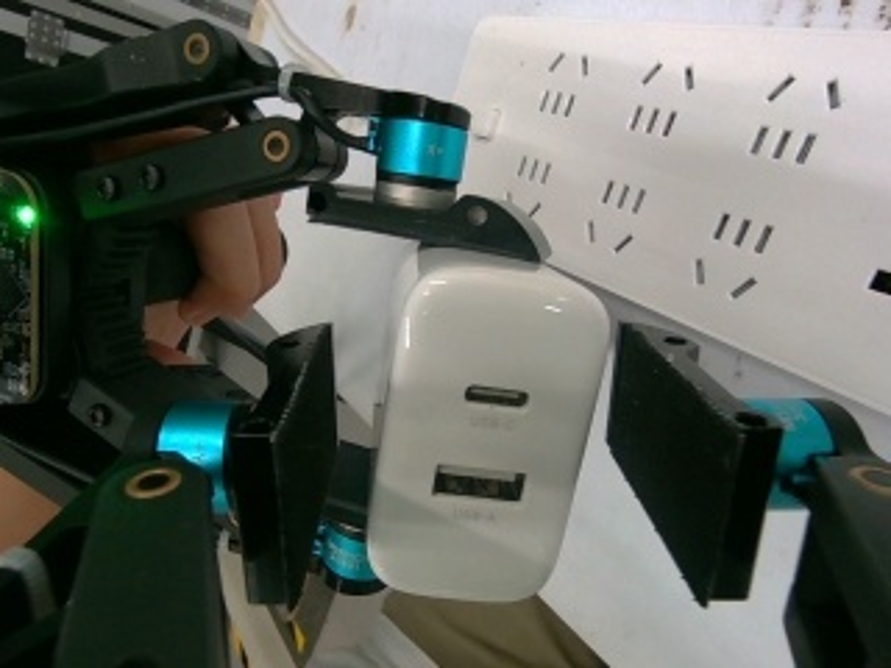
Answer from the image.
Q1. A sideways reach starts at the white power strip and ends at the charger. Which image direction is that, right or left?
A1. Left

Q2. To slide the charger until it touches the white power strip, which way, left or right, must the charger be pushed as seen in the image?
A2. Right

